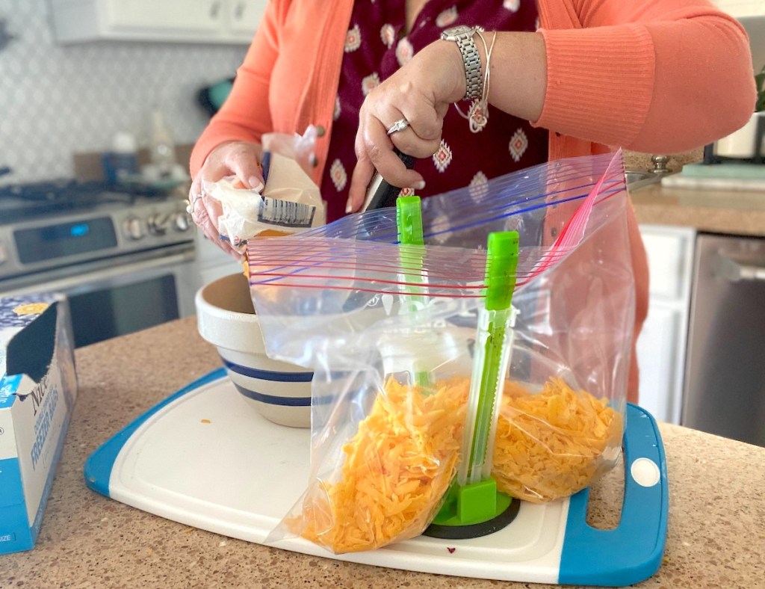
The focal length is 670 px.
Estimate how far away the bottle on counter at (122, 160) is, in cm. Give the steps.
Edges: (119, 131), (119, 180)
Real size ≈ 17.5 cm
Size in pixels = 180 - 131 = 49 px
Distance = focal length · real size / size in pixels = 670 · 17.5 / 49 = 239.3 cm
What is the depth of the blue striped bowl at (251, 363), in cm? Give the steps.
Edges: (207, 284), (307, 428)
Real size ≈ 15.4 cm
Size in pixels = √((307 - 207)² + (428 - 284)²) = 175 px
Distance = focal length · real size / size in pixels = 670 · 15.4 / 175 = 59.0 cm
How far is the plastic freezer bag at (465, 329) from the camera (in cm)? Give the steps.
Edges: (618, 152), (276, 535)
Real size ≈ 34.5 cm
Size in pixels = √((618 - 276)² + (535 - 152)²) = 513 px
Distance = focal length · real size / size in pixels = 670 · 34.5 / 513 = 45.1 cm
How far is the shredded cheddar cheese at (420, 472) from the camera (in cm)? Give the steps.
Edges: (286, 522), (621, 431)
Real size ≈ 22.9 cm
Size in pixels = √((621 - 286)² + (522 - 431)²) = 347 px
Distance = focal length · real size / size in pixels = 670 · 22.9 / 347 = 44.2 cm
